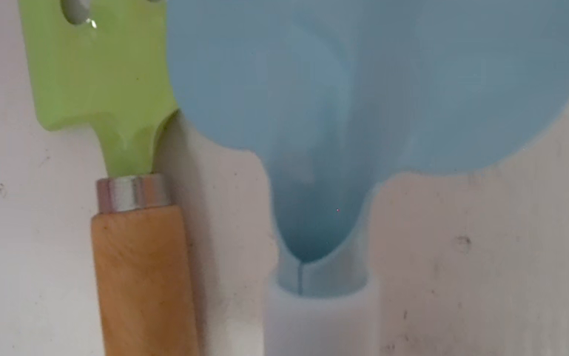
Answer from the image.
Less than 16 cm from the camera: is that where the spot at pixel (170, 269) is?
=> Yes.
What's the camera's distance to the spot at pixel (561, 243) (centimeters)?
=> Approximately 9.9 cm.
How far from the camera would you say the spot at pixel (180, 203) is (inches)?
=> Approximately 5.4 in.
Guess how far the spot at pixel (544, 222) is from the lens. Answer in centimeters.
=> Approximately 10.0 cm.
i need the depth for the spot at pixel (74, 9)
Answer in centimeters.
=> Approximately 14.3 cm.
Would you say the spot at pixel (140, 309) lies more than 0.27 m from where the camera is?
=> No.
